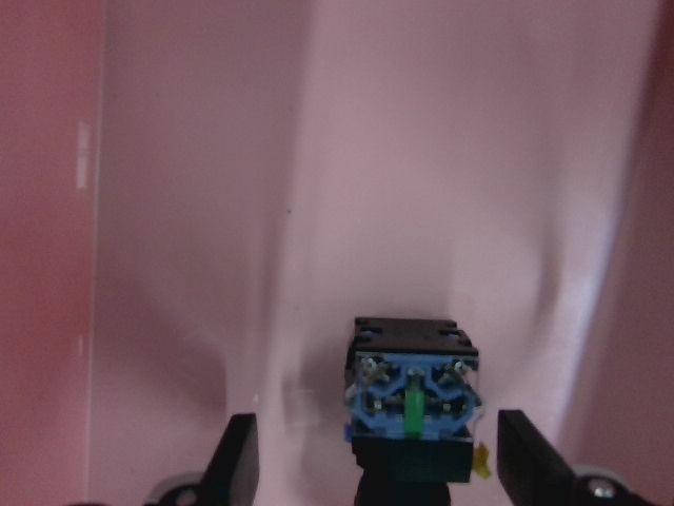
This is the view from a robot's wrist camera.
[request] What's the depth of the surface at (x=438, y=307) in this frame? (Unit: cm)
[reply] 15.4
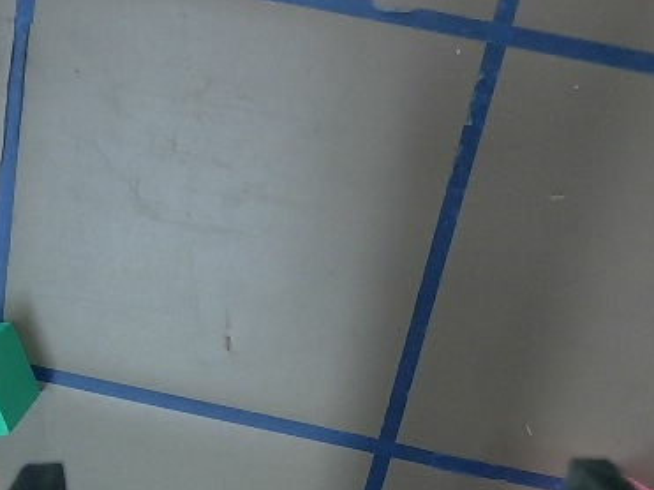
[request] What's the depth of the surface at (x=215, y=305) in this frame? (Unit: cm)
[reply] 46.3
